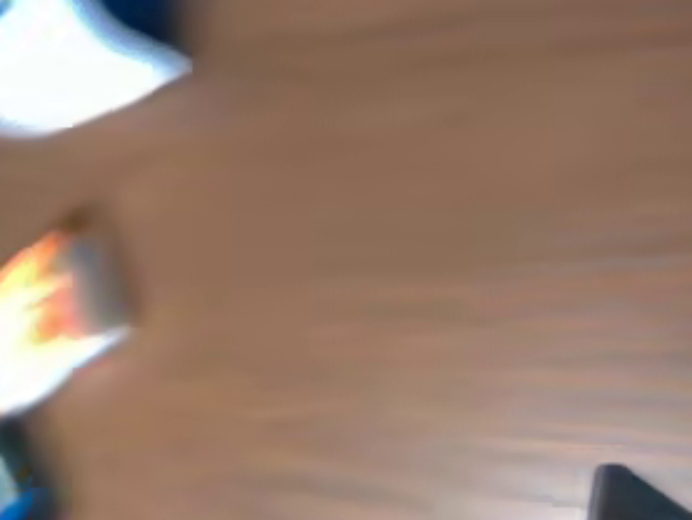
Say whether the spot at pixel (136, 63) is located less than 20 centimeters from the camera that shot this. No
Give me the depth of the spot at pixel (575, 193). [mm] Somewhere near 241 millimeters.
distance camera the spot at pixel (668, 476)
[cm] 23.1 centimeters.
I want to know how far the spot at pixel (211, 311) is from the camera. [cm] It's about 32.1 centimeters away.
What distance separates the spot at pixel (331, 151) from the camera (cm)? The camera is 28.7 centimeters from the spot at pixel (331, 151).
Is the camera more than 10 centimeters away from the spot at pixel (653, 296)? Yes
